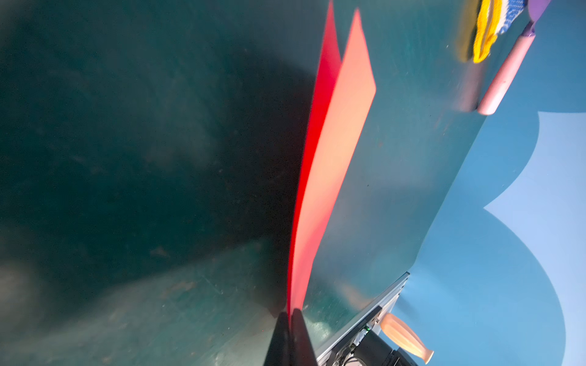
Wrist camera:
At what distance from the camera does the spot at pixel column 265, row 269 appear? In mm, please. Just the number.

139

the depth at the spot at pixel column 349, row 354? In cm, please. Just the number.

42.0

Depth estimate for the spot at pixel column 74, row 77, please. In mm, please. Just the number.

52

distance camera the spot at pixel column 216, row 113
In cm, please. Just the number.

7.8

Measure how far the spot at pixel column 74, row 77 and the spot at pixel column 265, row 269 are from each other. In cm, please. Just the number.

12.1

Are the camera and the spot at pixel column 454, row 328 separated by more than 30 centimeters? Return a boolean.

True

